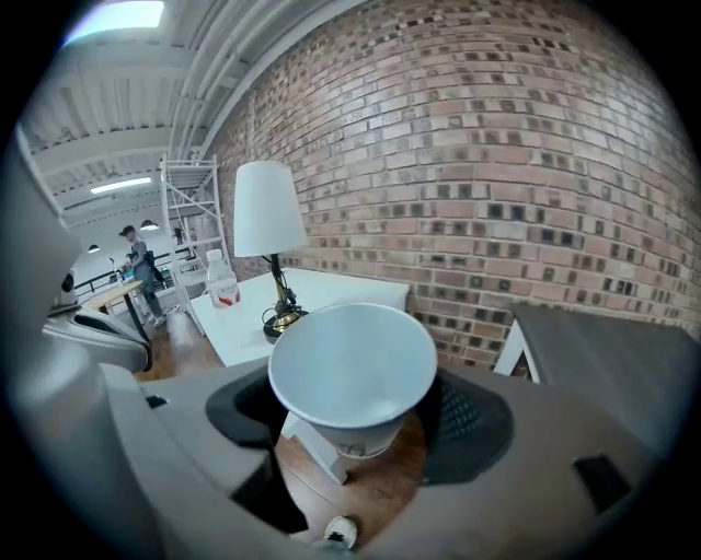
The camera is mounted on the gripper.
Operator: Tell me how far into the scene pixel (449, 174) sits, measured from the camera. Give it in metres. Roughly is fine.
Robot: around 0.44 metres
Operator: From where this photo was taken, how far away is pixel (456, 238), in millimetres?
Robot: around 492 millimetres
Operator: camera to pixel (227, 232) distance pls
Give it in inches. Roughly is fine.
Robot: around 62 inches
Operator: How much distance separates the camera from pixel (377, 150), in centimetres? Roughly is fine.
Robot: around 53 centimetres
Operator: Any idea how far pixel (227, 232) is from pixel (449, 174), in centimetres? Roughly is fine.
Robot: around 208 centimetres
